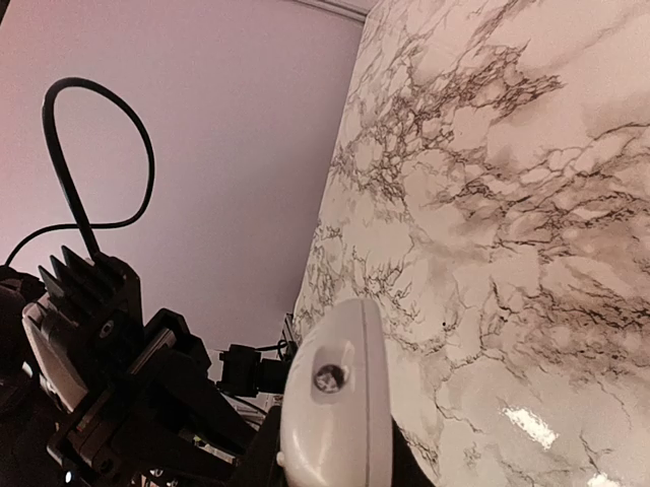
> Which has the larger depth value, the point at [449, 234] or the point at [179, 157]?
The point at [179, 157]
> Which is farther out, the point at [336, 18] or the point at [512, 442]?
The point at [336, 18]
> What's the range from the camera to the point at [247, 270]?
About 769 mm
